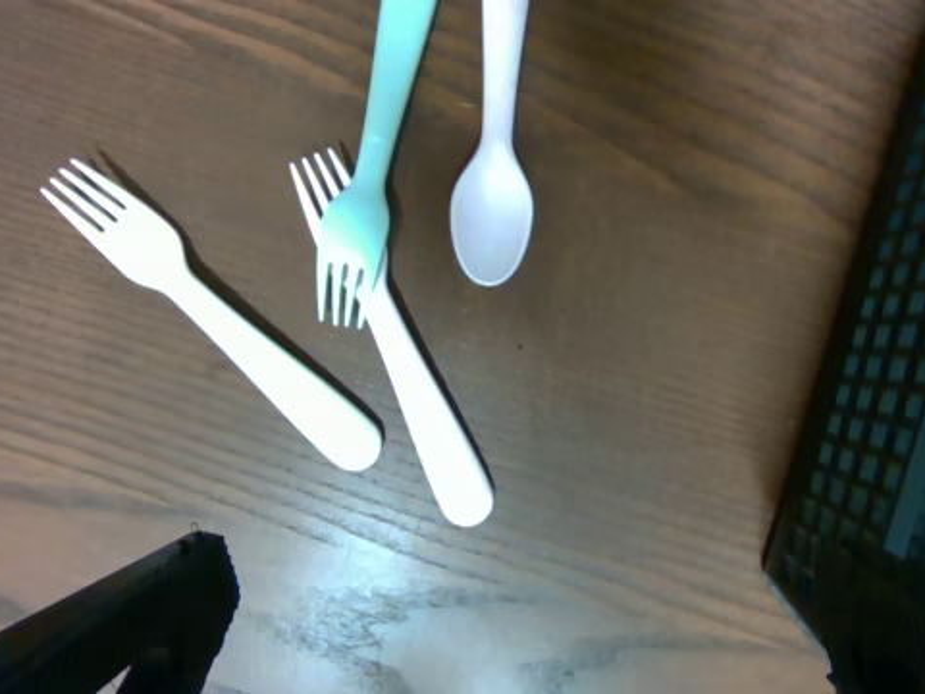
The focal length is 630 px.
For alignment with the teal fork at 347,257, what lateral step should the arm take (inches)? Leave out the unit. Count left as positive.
2.5
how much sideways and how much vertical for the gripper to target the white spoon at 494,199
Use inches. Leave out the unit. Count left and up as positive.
[0.3, 0.6]
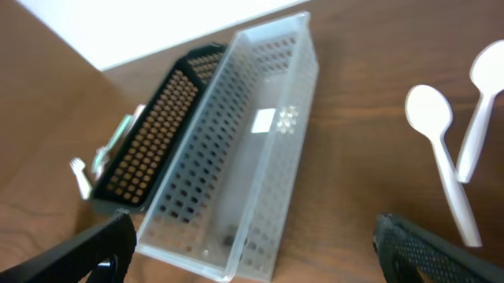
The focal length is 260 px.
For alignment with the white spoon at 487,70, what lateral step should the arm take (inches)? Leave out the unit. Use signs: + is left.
-9.9
